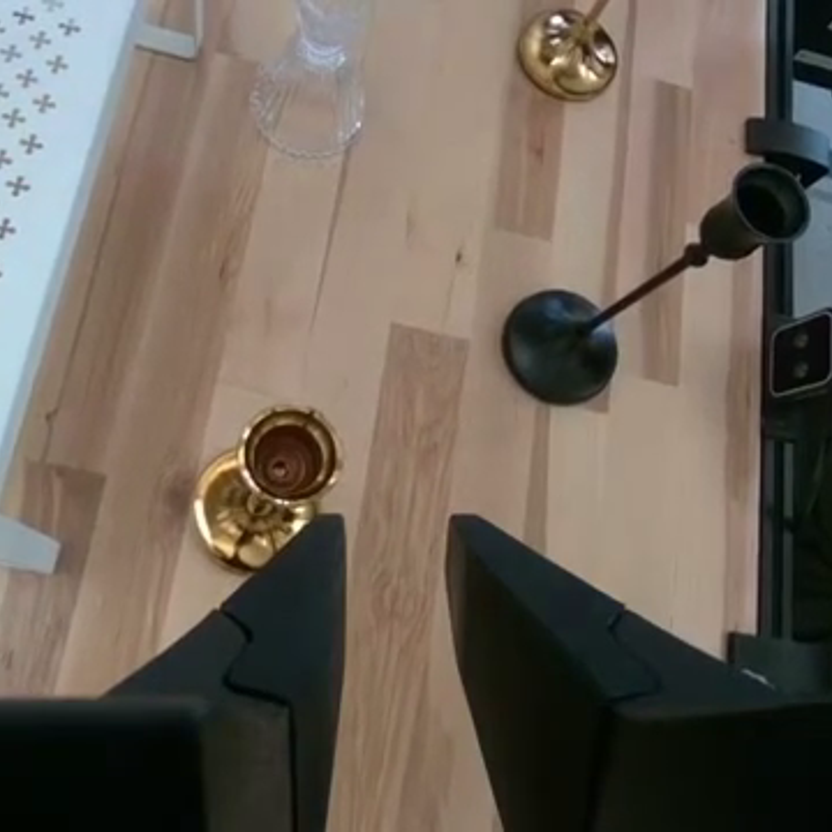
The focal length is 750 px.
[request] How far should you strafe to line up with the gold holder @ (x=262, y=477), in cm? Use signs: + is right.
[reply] -3.3
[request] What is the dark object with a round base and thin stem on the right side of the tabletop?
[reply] A black candlestick holder
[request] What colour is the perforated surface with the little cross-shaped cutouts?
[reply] White
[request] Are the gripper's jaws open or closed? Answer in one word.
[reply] Open
